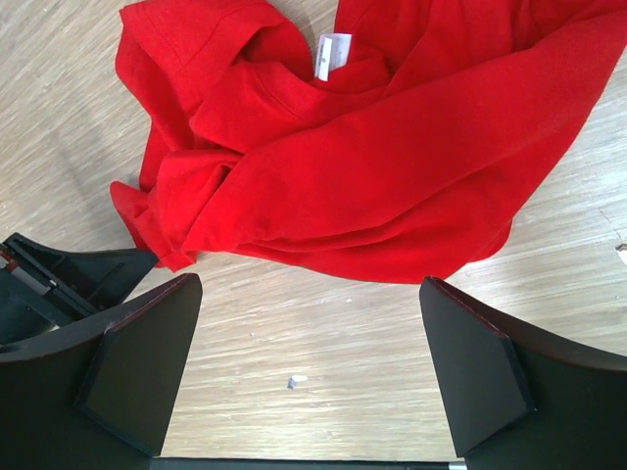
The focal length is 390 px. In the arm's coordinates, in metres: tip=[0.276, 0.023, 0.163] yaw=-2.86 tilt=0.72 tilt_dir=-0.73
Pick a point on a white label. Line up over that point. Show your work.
White label: pixel (333, 55)
Going straight down, the gripper lands at: (378, 224)
Gap right in the picture: about -0.040 m
Gap up in the picture: about 0.100 m
Picture right, in the arm's axes = (cos(yaw), sin(yaw)) = (cos(-2.86), sin(-2.86)) = (-0.961, -0.278)
Picture up, in the arm's axes = (-sin(yaw), cos(yaw)) = (0.278, -0.961)
Move = gap right * picture right + gap up * picture up = -0.040 * (-0.961, -0.278) + 0.100 * (0.278, -0.961) = (0.066, -0.085) m
Target = tip + move = (0.276, 0.023) + (0.066, -0.085) = (0.342, -0.062) m
Length of the move = sqrt(0.066^2 + (-0.085)^2) = 0.108 m
Lined up to begin with (within 0.02 m)? 0.108 >= 0.02, so no
